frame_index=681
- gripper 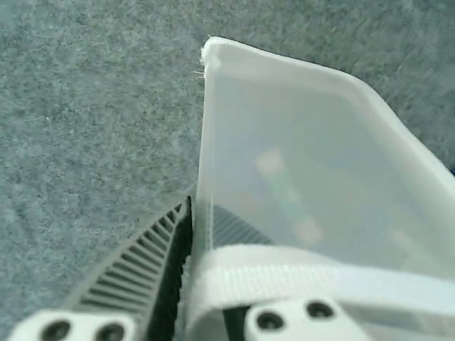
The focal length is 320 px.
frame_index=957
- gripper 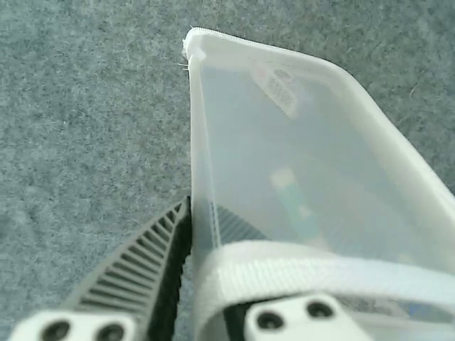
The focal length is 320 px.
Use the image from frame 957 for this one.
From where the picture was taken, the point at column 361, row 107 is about 253 mm away.
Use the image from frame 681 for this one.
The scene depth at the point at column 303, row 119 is 189 mm.
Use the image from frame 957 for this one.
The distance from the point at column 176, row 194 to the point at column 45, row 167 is 93 mm.
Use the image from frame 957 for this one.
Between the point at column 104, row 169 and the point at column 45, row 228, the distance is 58 mm.
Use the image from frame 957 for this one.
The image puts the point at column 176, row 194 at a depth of 239 mm.
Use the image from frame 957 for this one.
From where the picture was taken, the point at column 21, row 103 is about 222 mm away.
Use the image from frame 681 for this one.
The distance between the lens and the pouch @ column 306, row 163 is 189 mm.
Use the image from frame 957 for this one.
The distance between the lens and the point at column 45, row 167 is 227 mm.
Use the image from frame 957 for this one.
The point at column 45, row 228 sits 229 mm from the camera.
